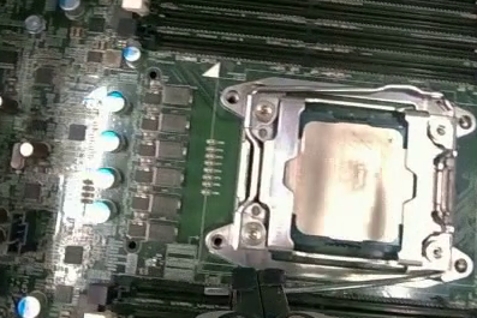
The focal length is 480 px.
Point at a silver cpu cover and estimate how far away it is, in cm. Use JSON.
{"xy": [365, 184], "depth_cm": 17.8}
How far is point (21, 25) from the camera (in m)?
0.190
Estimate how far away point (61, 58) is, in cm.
18.9
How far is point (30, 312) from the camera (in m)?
0.167
